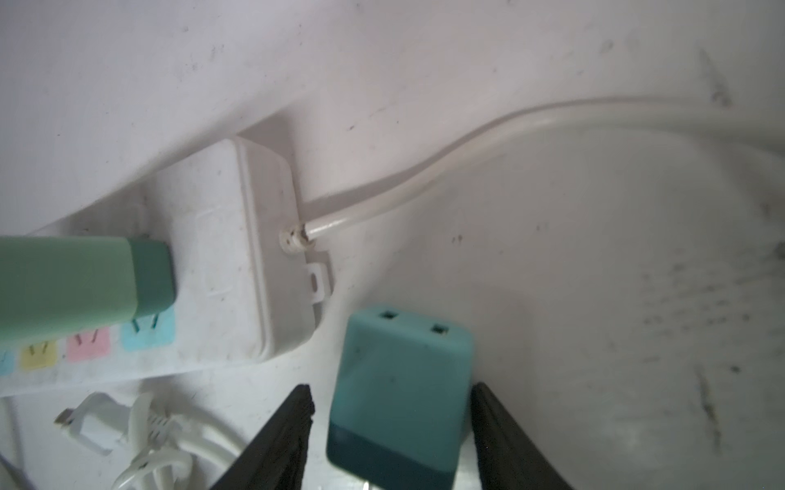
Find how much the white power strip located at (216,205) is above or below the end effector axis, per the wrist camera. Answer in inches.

Looks like 2 inches up.

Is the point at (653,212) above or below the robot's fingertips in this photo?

The point at (653,212) appears above the robot's fingertips in the photo.

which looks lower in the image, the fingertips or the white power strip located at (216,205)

In the image, the fingertips appear lower than the white power strip located at (216,205).

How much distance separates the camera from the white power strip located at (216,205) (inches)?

Its depth is about 4 inches.

